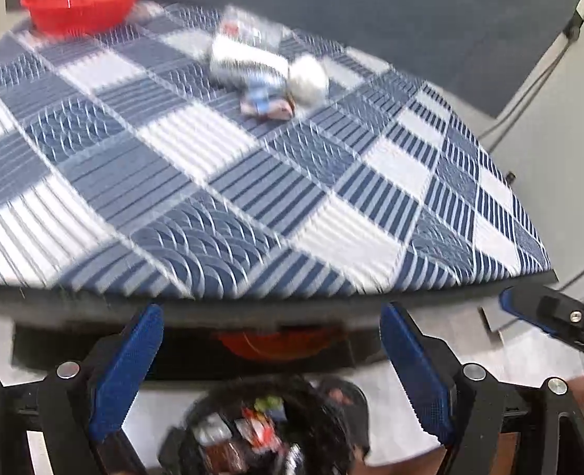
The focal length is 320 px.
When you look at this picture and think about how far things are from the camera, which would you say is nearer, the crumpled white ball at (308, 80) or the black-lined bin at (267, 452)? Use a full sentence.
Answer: Comparing how far the crumpled white ball at (308, 80) and the black-lined bin at (267, 452) are from the camera, the nearer is the crumpled white ball.
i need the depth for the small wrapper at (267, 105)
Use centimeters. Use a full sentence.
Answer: Looking through the camera, the small wrapper at (267, 105) is about 26.9 cm away.
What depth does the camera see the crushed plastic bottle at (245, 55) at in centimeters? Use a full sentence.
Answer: The crushed plastic bottle at (245, 55) is at a depth of 27.5 cm.
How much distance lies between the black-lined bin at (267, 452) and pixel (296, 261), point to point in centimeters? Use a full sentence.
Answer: The black-lined bin at (267, 452) and pixel (296, 261) are 40.5 cm apart.
